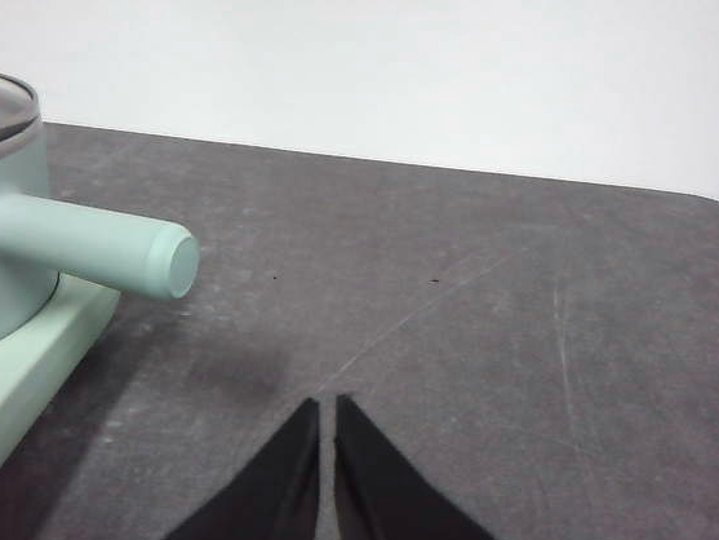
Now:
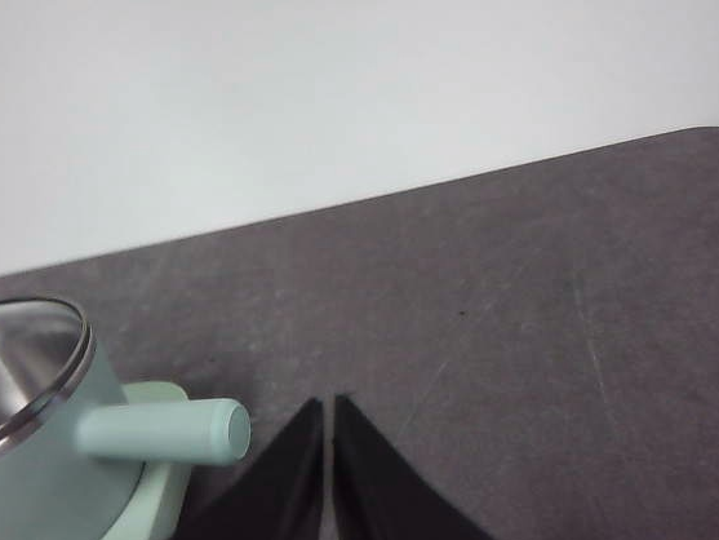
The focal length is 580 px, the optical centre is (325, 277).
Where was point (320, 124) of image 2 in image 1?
[340, 64]
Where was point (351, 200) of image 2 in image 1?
[345, 156]
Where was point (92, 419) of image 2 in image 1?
[6, 202]
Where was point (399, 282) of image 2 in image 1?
[376, 236]
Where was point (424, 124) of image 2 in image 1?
[443, 101]
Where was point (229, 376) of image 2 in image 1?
hidden
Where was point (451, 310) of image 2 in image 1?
[424, 274]
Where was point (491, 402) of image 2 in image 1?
[447, 365]
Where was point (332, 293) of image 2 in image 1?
[303, 226]
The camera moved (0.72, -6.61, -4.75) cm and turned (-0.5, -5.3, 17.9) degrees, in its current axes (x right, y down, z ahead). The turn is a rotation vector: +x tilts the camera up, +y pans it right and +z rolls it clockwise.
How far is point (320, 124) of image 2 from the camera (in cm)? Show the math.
Same point in image 1: (340, 64)
Lens distortion: small
With the camera's turn undone = (340, 64) rotated by (0.5, 5.3, -17.9) degrees = (326, 55)
Parallax in y = 55 − 124 = -69 px
Pixels from centre = 55 − 277 = -222 px
Depth = (focal length × move down − pixels from centre × move ahead) ÷ parallax = (580 × (-6.61) − (-222) × (-4.75)) ÷ (-69) = (-3833.8 − 1054.5) ÷ (-69) = -4888.3 ÷ (-69) = 70.8 cm
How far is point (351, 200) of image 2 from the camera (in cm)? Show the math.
Same point in image 1: (345, 156)
Lens distortion: small
With the camera's turn undone = (345, 156) rotated by (0.5, 5.3, -17.9) degrees = (359, 142)
Parallax in y = 142 − 200 = -58 px
Pixels from centre = 142 − 277 = -135 px
Depth = (focal length × move down − pixels from centre × move ahead) ÷ parallax = (580 × (-6.61) − (-135) × (-4.75)) ÷ (-58) = (-3833.8 − 641.25) ÷ (-58) = -4475.05 ÷ (-58) = 77.2 cm
